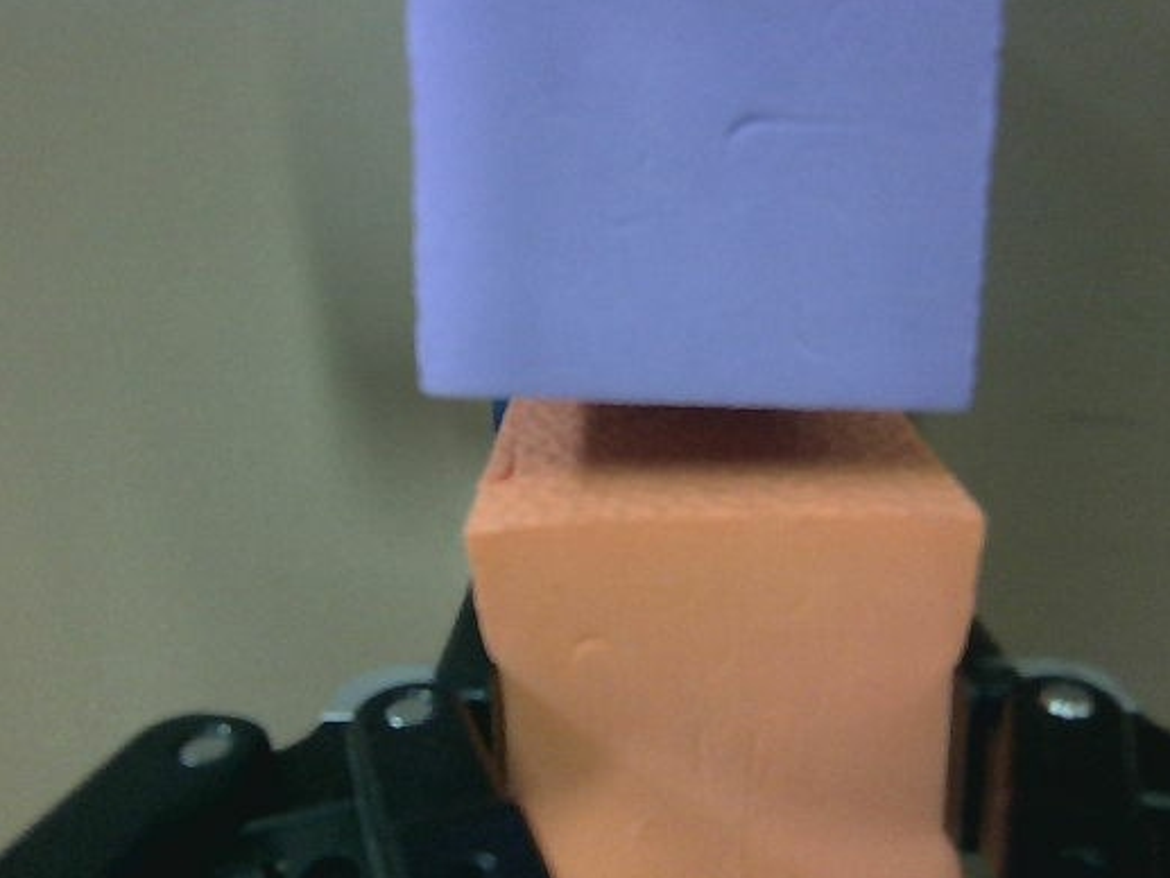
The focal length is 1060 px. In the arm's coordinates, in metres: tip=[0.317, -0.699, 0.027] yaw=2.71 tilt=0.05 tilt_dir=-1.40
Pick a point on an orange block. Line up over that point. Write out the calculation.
Orange block: at (727, 648)
Where the gripper would land: (707, 606)
Gap right in the image ≈ 0.001 m
Gap up in the image ≈ 0.012 m (measured parallel to the ground, though from here the point appears below the landing spot)
Image right, in the arm's axes = (cos(yaw), sin(yaw)) = (cos(2.71), sin(2.71)) = (-0.908, 0.418)
Image up, in the arm's axes = (-sin(yaw), cos(yaw)) = (-0.418, -0.908)
Move = gap right * image right + gap up * image up = 0.001 * (-0.908, 0.418) + 0.012 * (-0.418, -0.908) = (-0.006, -0.010) m
New position = tip + move = (0.317, -0.699) + (-0.006, -0.010) = (0.311, -0.709) m
Length of the move = sqrt((-0.006)^2 + (-0.010)^2) = 0.012 m
Already lined up (within 0.02 m)? 0.012 < 0.02, so yes
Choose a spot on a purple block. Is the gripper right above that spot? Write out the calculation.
Purple block: at (704, 105)
Where the gripper would land: (707, 606)
Gap right in the image ≈ -0.001 m
Gap up in the image ≈ 0.071 m
Image right, in the arm's axes = (cos(yaw), sin(yaw)) = (cos(2.71), sin(2.71)) = (-0.908, 0.418)
Image up, in the arm's axes = (-sin(yaw), cos(yaw)) = (-0.418, -0.908)
Move = gap right * image right + gap up * image up = -0.001 * (-0.908, 0.418) + 0.071 * (-0.418, -0.908) = (-0.029, -0.065) m
New position = tip + move = (0.317, -0.699) + (-0.029, -0.065) = (0.288, -0.764) m
Length of the move = sqrt((-0.029)^2 + (-0.065)^2) = 0.071 m
Lined up (within 0.02 m)? 0.071 >= 0.02, so no
